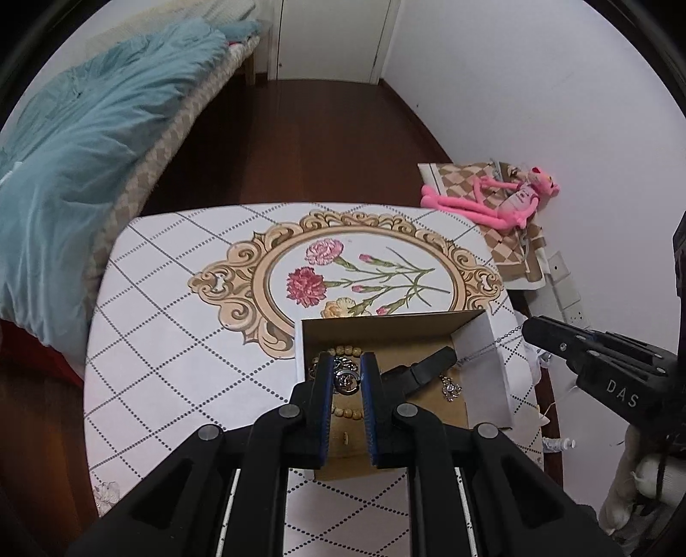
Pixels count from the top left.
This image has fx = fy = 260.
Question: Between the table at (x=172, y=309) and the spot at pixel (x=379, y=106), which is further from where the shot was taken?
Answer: spot at pixel (x=379, y=106)

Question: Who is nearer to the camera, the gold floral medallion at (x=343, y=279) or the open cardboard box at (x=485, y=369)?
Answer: open cardboard box

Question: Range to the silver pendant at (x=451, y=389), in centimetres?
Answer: 25.2

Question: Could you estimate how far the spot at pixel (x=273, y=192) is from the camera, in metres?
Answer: 0.945

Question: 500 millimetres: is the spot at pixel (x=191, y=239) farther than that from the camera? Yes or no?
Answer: no

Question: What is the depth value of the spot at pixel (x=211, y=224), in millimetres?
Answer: 304

